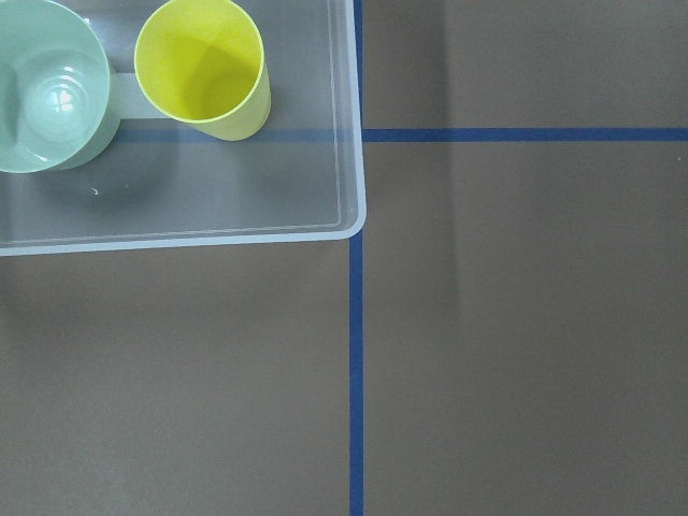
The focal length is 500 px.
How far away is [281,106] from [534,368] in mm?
270

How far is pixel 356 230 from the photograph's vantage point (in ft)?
0.89

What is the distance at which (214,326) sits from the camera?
0.37m

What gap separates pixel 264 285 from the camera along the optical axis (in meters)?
0.37

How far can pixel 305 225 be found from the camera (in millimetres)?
372

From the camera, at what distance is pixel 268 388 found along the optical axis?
0.37 metres

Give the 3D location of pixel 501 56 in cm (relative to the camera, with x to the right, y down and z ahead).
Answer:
(11.7, -15.3, 37.3)

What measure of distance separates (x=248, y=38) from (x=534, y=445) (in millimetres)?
346

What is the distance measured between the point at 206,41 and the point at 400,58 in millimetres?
139

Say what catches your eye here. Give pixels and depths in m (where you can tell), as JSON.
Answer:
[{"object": "clear rectangular plastic box", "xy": [248, 188]}, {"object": "upright mint-green bowl", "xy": [47, 98], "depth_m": 0.376}, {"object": "upright yellow plastic cup", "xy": [202, 67], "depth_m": 0.354}]

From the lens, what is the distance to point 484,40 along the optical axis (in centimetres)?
37.3

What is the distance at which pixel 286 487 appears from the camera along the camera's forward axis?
0.37 meters

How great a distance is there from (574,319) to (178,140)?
322mm

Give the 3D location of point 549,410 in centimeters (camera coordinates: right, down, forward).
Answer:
(15.1, 11.0, 36.8)

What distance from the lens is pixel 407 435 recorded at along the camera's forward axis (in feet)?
1.21
